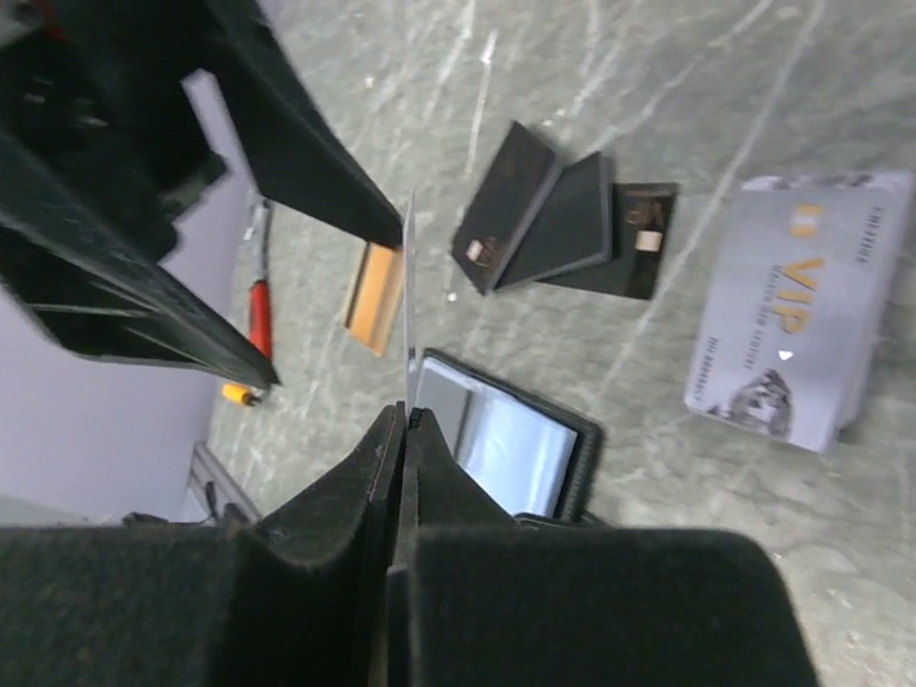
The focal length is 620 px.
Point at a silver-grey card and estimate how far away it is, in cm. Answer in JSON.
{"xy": [815, 229], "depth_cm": 21.1}
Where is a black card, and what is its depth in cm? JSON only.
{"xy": [524, 171], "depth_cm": 34.8}
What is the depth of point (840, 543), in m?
0.20
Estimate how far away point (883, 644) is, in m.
0.19
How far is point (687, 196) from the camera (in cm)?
26.9
